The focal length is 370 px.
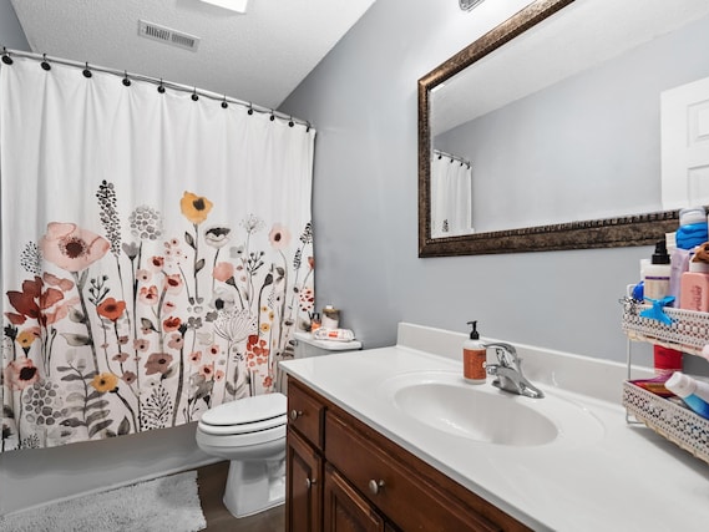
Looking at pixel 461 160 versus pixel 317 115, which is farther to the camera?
pixel 317 115

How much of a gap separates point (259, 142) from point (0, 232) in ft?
4.10

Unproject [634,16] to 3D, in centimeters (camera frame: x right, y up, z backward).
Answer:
(66, 59, -85)

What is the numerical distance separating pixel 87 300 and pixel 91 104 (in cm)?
93

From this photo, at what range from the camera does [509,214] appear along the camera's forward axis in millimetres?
1131

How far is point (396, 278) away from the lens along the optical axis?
1.63 meters

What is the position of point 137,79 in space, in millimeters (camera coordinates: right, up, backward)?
(-1073, 927, -1856)

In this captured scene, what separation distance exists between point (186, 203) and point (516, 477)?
6.34 feet

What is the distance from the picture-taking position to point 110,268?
179 cm

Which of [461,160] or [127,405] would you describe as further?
[127,405]

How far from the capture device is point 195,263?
1.97 meters

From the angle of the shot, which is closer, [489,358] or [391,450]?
[391,450]

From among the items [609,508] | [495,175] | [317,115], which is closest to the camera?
[609,508]

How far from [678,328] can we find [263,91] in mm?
2643

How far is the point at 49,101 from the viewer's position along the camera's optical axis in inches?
66.4

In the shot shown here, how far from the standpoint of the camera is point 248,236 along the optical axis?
2.13 metres

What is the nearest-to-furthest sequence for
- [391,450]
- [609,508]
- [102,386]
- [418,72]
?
1. [609,508]
2. [391,450]
3. [418,72]
4. [102,386]

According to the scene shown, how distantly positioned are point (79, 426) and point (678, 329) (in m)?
2.27

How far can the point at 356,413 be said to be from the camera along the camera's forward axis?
85 centimetres

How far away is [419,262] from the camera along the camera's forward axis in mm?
1496

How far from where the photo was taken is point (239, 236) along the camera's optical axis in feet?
6.89

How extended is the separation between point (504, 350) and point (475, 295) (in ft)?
0.83

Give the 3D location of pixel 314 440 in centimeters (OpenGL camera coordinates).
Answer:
(-11, -51, -107)
